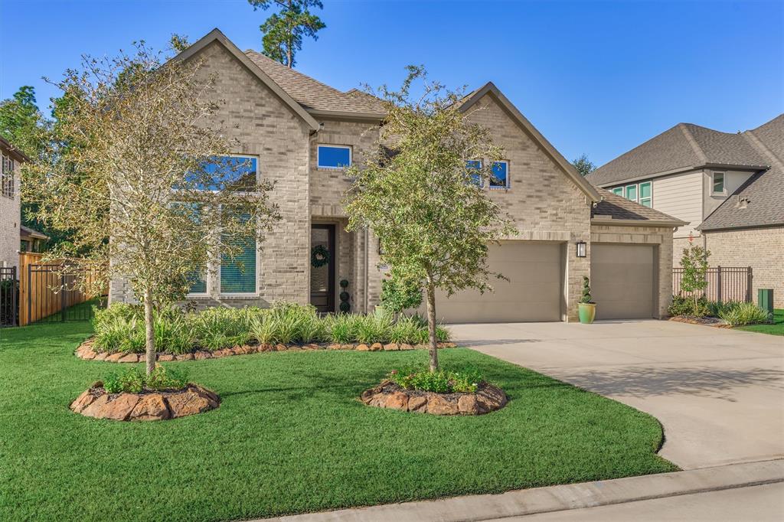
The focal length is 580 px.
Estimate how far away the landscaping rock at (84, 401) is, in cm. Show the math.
Edges: (71, 411), (93, 392)
Actual span ≈ 33.5 cm
Span in the image = sqrt((93 - 71)^2 + (411 - 392)^2) = 29 px
Depth = focal length * actual span / span in the image = 580 * 33.5 / 29 = 670.0 cm
